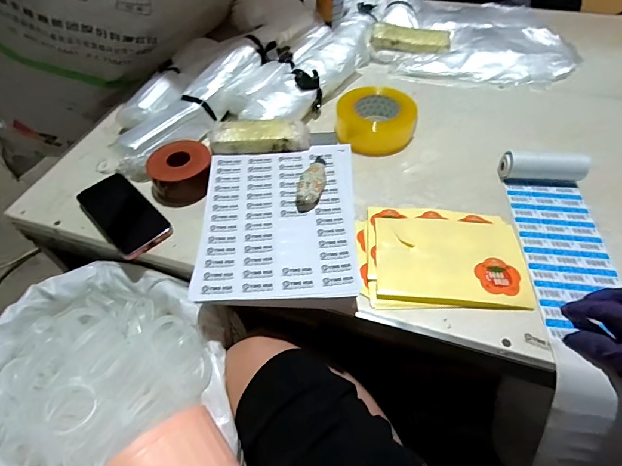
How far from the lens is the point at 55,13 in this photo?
0.676 m

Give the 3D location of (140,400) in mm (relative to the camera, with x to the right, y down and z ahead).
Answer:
(-219, 215, 472)

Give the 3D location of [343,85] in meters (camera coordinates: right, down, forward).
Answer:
(0.067, -0.308, 0.769)

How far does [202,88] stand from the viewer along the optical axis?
0.669 meters

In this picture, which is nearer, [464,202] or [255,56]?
[464,202]

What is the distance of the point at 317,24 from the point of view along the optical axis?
82.5 cm

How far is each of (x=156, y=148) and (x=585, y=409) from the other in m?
0.671

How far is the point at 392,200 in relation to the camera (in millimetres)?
575

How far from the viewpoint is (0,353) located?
50.3cm

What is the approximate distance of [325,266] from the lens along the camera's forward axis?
0.457m

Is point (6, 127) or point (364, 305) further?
point (6, 127)

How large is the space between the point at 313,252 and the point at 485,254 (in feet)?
0.748

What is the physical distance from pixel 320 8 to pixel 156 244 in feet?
2.160

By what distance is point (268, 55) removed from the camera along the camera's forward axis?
76.3cm

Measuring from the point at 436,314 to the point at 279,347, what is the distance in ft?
0.653

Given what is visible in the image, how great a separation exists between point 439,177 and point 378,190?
10.4cm

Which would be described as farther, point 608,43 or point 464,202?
point 608,43

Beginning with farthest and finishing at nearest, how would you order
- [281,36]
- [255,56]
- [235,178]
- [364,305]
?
[281,36] > [255,56] > [235,178] > [364,305]

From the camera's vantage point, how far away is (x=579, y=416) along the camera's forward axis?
415mm

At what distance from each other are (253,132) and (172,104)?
0.195 metres

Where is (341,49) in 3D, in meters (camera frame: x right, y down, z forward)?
(0.062, -0.382, 0.764)

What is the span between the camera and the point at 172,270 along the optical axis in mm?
530

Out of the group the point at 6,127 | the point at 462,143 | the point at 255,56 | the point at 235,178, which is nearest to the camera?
the point at 235,178
